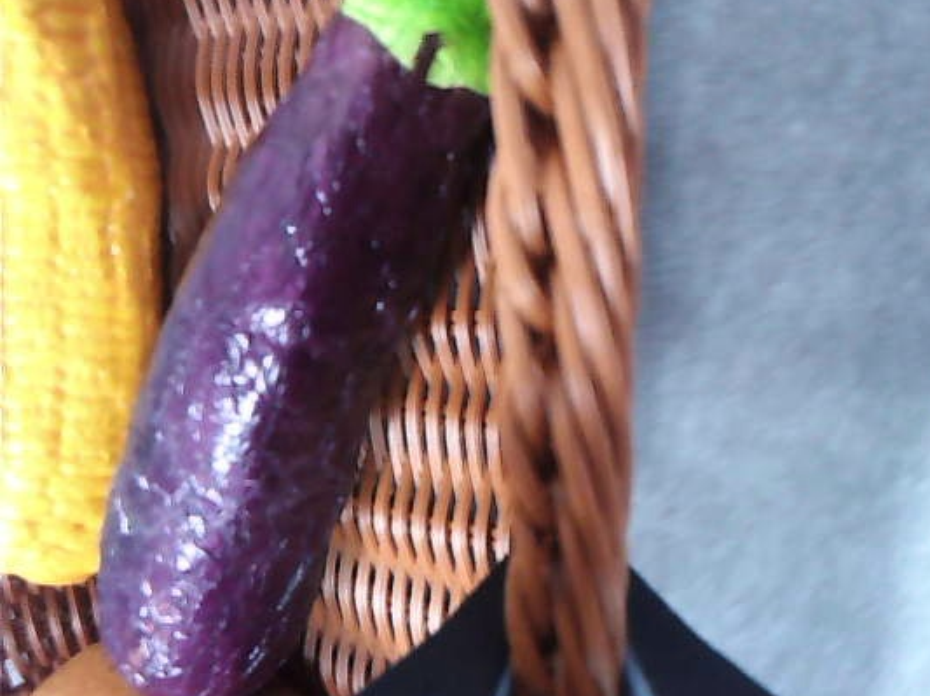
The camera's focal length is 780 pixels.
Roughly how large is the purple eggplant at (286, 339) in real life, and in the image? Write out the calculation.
Physical size ≈ 13.1 cm
Opposite edges: (147, 695), (397, 60)
Apparent size = √((397 − 147)² + (695 − 60)²) = 682 px
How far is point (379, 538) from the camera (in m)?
0.174
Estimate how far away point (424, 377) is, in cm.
16.4
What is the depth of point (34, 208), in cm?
16.0
